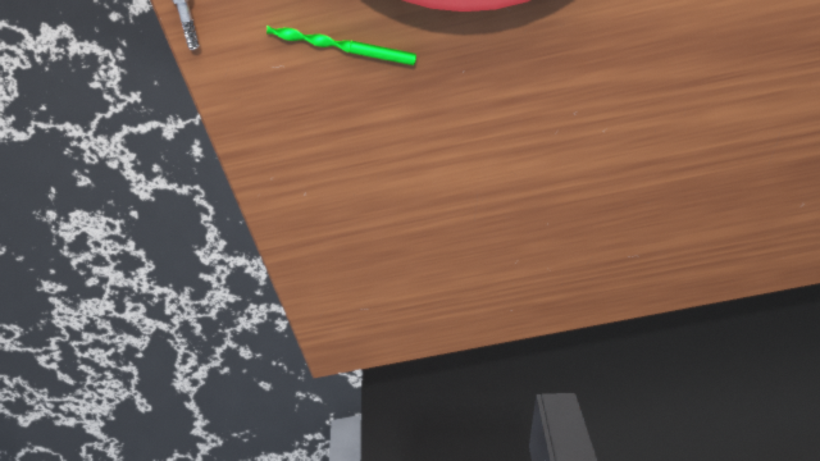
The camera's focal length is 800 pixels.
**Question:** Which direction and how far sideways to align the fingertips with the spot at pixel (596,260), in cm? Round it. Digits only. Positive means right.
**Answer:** +16

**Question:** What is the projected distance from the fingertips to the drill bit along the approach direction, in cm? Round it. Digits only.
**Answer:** 30

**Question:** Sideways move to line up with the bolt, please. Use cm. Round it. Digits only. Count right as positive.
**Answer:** -8

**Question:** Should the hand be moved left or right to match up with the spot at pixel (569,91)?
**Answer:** right

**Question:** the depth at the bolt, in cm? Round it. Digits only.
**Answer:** 41

